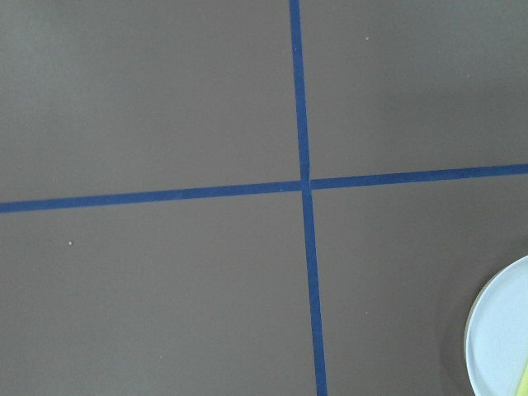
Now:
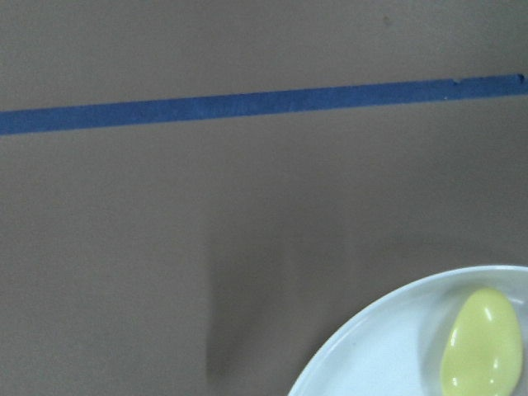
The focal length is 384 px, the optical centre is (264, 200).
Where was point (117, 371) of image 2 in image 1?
[392, 291]
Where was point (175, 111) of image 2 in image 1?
[418, 176]
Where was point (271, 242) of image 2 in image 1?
[461, 236]
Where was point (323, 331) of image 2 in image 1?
[484, 276]
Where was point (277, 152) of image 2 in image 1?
[463, 195]
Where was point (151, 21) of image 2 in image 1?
[407, 136]
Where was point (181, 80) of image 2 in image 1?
[420, 162]
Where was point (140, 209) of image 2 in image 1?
[402, 219]
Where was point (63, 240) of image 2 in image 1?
[369, 232]
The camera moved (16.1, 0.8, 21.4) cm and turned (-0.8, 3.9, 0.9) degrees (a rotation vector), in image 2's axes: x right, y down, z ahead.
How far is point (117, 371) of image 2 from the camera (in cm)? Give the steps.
Match in image 1: (392, 291)
Lens distortion: small
With the camera's turn undone = (392, 291) rotated by (0.8, -3.9, -0.9) degrees = (365, 282)
Shift in x = 365 - 117 = 248 px
Pixels from centre = 365 - 264 = 101 px
Depth = (focal length * move right - pixels from centre * move ahead) / shift = (384 * 16.1 - 101 * 21.4) / 248 = (6182.4 - 2161.4) / 248 = 4021 / 248 = 16.2 cm
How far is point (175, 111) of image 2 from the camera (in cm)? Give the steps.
Match in image 1: (418, 176)
Lens distortion: small
With the camera's turn undone = (418, 176) rotated by (0.8, -3.9, -0.9) degrees = (388, 169)
Shift in x = 388 - 175 = 213 px
Pixels from centre = 388 - 264 = 124 px
Depth = (focal length * move right - pixels from centre * move ahead) / shift = (384 * 16.1 - 124 * 21.4) / 213 = (6182.4 - 2653.6) / 213 = 3528.8 / 213 = 16.6 cm
